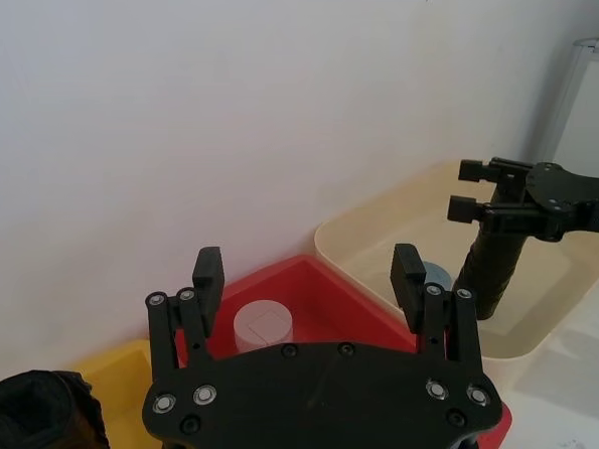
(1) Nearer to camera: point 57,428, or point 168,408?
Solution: Point 168,408.
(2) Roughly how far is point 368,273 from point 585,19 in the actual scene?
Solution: 29.5 inches.
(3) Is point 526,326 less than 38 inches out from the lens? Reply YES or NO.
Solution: YES.
